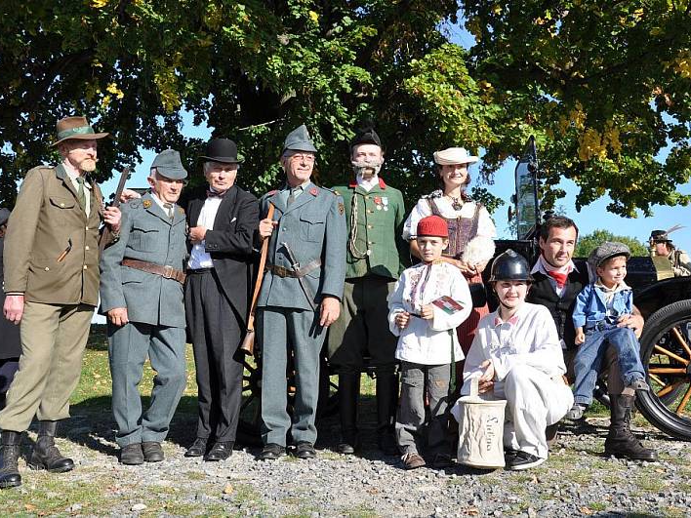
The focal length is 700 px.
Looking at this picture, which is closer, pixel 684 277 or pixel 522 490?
pixel 522 490

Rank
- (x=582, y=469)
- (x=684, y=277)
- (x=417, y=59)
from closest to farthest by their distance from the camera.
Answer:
(x=582, y=469)
(x=684, y=277)
(x=417, y=59)

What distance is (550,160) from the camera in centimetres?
1483

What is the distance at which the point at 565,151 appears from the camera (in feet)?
47.9

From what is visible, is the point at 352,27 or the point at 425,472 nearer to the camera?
the point at 425,472

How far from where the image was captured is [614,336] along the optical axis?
4.71 m

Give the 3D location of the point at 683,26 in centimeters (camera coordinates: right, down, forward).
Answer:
(492, -338, 1014)

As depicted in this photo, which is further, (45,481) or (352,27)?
(352,27)

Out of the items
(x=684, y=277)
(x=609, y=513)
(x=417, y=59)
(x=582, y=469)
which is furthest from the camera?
(x=417, y=59)

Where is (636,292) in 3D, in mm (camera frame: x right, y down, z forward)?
(2250, 256, 5386)

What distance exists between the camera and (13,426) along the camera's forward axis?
14.3 feet

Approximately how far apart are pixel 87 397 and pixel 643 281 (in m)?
6.17

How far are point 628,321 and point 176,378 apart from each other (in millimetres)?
3136

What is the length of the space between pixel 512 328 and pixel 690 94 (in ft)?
30.3

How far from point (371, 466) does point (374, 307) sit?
1.09 meters

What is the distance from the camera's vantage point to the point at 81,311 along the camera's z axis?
15.7ft

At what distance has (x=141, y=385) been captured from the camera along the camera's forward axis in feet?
30.0

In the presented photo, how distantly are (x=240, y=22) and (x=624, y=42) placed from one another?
642 centimetres

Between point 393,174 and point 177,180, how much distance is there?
6.95m

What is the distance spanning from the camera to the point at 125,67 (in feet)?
41.5

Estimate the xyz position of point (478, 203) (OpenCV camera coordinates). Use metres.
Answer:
(0.98, -0.41, 5.18)

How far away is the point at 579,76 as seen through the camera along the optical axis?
38.4 ft

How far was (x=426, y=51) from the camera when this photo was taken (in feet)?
38.2
